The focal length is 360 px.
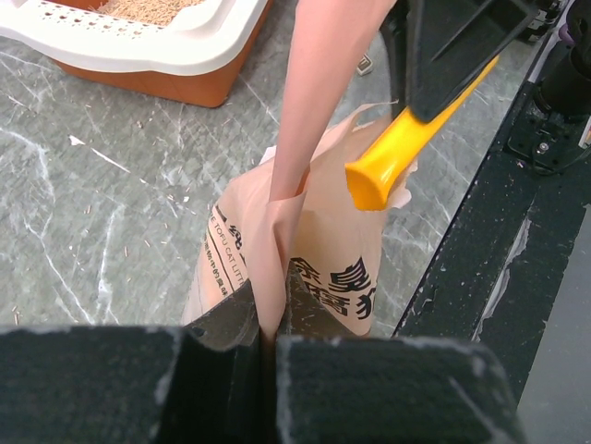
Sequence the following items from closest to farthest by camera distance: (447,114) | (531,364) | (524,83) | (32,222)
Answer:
(447,114), (531,364), (32,222), (524,83)

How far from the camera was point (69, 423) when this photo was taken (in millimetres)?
29

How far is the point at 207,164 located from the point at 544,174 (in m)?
0.380

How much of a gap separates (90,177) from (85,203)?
3.3 cm

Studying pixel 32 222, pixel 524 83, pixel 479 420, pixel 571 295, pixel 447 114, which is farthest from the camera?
pixel 524 83

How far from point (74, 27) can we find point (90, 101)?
0.120 meters

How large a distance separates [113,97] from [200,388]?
1.624 feet

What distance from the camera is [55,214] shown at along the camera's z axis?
39.1 centimetres

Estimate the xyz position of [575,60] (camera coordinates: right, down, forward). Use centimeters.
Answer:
(29.8, -17.3, 37.9)

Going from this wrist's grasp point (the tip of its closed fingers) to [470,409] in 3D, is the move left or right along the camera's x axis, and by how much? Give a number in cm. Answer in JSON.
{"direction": "right", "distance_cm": 2.1}

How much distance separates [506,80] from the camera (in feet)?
1.501

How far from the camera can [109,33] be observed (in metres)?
0.340

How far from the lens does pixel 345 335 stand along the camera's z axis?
0.077m

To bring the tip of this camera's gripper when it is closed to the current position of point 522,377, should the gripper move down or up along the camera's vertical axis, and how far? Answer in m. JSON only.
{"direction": "down", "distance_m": 0.120}

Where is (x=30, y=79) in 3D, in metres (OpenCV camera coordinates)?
(-0.342, -0.188, 0.464)

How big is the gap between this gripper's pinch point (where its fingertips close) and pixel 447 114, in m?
0.134

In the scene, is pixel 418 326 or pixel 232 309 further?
pixel 418 326

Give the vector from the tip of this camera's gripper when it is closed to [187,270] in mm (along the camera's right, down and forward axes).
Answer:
(-102, 29, 217)

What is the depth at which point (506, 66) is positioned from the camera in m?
0.467

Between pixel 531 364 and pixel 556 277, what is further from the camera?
pixel 556 277

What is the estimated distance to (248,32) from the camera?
1.163 feet

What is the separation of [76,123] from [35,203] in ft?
0.358

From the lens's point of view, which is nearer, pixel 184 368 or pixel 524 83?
pixel 184 368

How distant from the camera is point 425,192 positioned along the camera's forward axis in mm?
397

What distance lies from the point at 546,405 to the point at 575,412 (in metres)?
0.024

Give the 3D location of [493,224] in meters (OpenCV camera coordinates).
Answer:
(0.212, 0.000, 0.381)

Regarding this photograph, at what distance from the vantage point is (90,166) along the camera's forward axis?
0.413 meters
